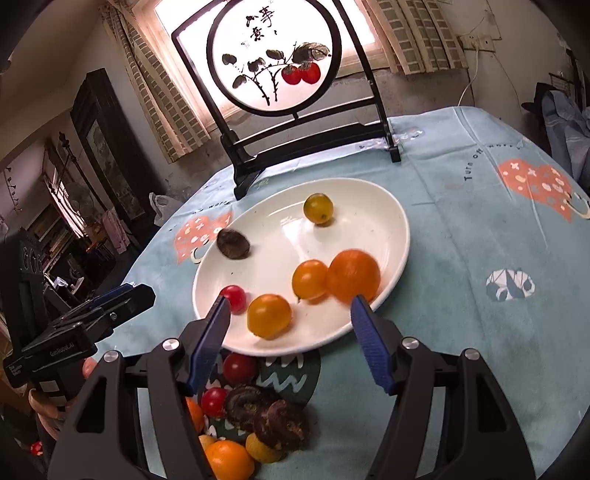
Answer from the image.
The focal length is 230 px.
Input: depth of the red tomato at (238,367)
[inches] Roughly is fine. Tell me briefly.
Output: About 7 in.
Input: Tell me which of the dark fruit at (232,244) and the white oval plate is more distant from the lens. Answer in a sentence.
Output: The dark fruit is the more distant one.
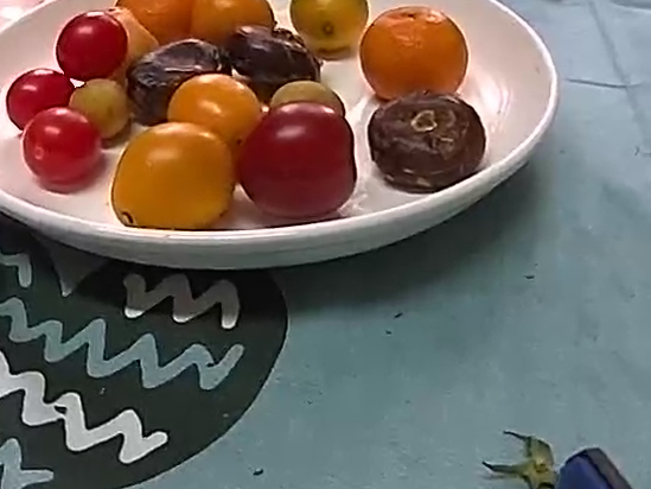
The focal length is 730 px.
Input: depth of the red cherry tomato at (58,143)
[inches] Roughly is fine. Tell me briefly.
Output: About 10 in.
Input: Tell me which of the white plate and the dark brown round fruit at (427,138) is more distant from the lens. Answer in a sentence.
Output: The white plate is the more distant one.
